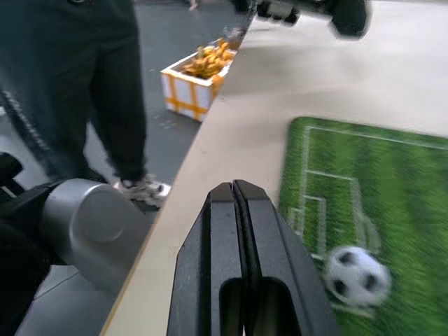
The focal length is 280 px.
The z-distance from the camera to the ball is 11 cm.
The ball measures 3 cm across.
